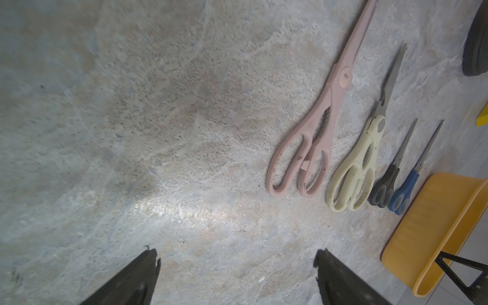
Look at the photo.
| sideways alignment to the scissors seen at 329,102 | right 0.086 m |
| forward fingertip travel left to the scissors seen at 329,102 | 0.104 m |
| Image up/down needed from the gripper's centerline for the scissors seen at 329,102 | up |
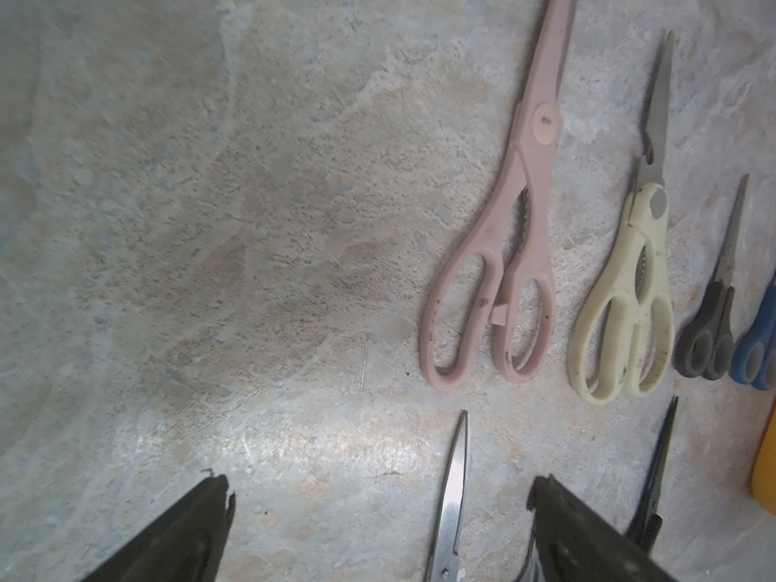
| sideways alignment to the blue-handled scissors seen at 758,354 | right 0.296 m |
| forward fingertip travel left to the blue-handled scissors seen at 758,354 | 0.150 m |
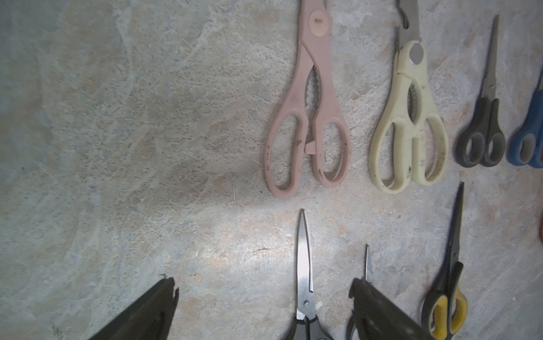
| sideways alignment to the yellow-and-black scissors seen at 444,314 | right 0.204 m |
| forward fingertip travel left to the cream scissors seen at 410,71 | 0.116 m |
